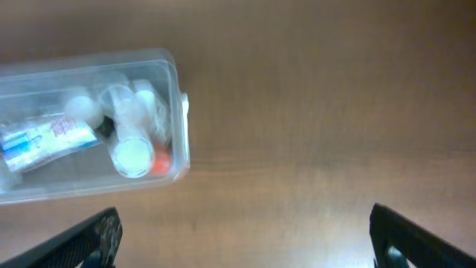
Query: sideways + vertical offset from gripper axis to the container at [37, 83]
Measure in inches.
Result: Left: 8.7in, up: 0.5in
Query: How far ahead, along the approach direction, is the container from the gripper fingers in inches?
Result: 7.5in
